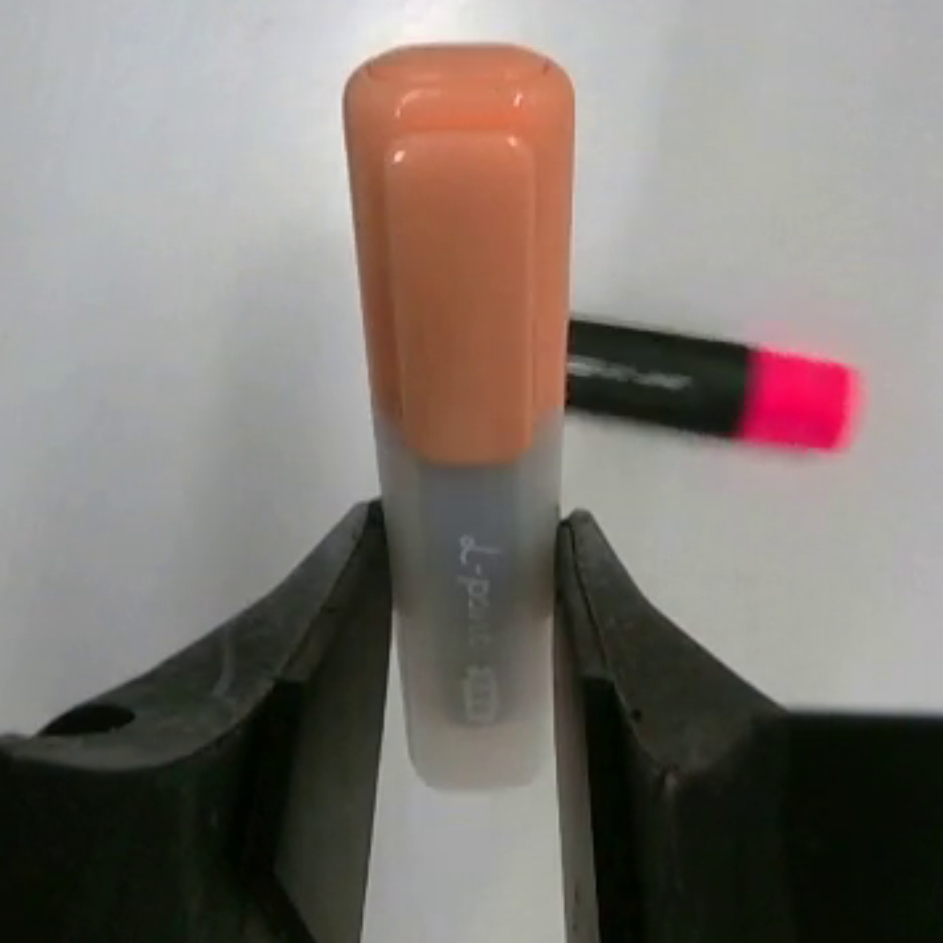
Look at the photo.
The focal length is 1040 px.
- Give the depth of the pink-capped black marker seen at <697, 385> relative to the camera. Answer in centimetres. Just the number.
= 29.2
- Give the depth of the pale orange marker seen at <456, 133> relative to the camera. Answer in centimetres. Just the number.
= 10.3
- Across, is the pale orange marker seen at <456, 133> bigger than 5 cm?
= Nope.
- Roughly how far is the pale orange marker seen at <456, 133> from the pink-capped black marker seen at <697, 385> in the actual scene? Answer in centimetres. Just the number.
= 19.9
